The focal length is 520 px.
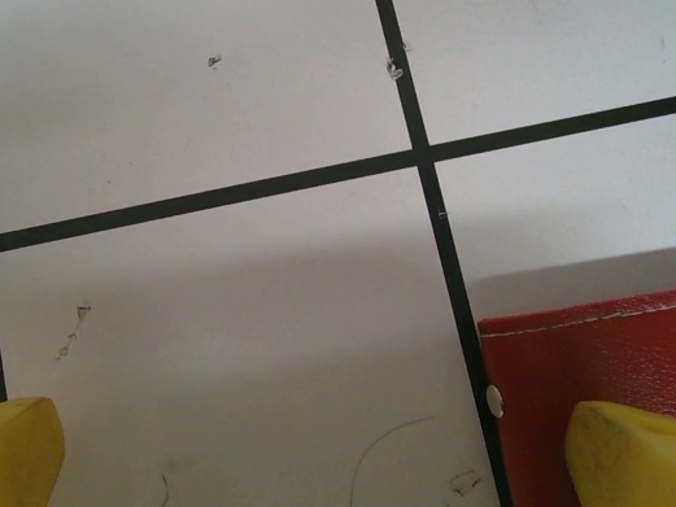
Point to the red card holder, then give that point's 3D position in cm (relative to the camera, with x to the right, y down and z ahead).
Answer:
(620, 353), at (5.5, 1.9, 10.3)

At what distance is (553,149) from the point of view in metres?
0.119

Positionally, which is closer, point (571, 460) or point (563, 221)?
point (571, 460)

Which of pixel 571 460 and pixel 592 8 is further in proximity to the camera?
pixel 592 8

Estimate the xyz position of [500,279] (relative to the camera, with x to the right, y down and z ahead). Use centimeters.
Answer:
(3.5, 0.6, 11.5)

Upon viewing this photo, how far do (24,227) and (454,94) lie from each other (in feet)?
0.330

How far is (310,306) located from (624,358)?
0.205ft

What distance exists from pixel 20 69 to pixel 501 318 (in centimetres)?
11.9

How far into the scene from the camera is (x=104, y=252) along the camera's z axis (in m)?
0.108

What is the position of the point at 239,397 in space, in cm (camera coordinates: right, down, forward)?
(-2.1, 3.0, 10.7)

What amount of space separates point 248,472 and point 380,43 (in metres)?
0.099

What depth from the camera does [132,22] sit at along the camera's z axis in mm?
113

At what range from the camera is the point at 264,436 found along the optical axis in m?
0.107

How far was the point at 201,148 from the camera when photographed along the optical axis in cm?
11.2

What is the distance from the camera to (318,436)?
0.354ft

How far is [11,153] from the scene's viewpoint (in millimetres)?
108

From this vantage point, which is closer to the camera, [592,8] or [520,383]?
[520,383]

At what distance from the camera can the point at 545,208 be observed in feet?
0.385
